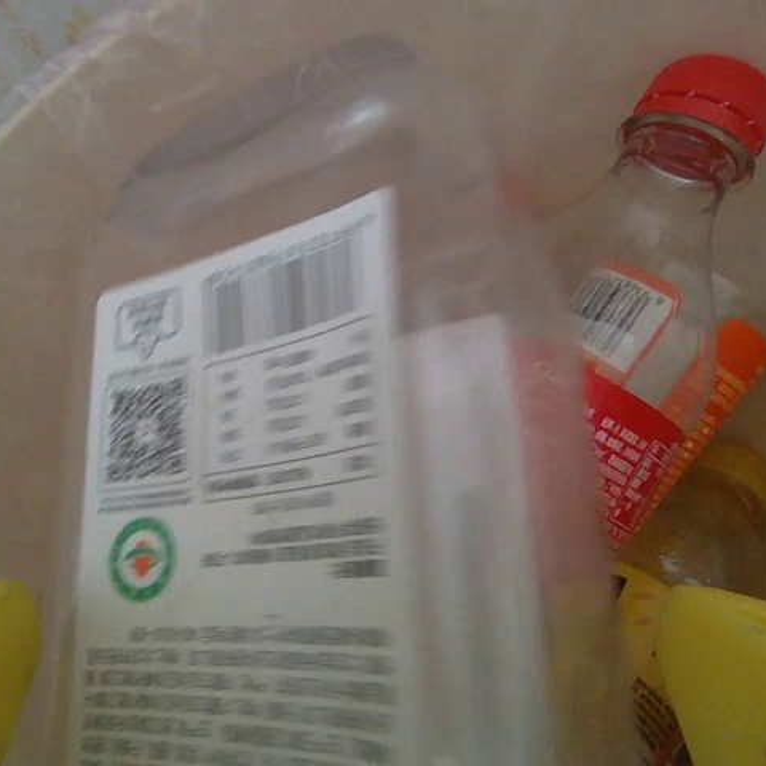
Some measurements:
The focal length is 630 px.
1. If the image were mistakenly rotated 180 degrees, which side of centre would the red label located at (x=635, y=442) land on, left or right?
Left.
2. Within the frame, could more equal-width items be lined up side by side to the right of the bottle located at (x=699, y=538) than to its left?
No.
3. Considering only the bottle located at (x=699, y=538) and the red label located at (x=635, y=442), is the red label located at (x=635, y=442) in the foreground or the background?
The foreground.
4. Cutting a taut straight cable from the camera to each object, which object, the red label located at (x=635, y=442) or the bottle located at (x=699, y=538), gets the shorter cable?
The red label.
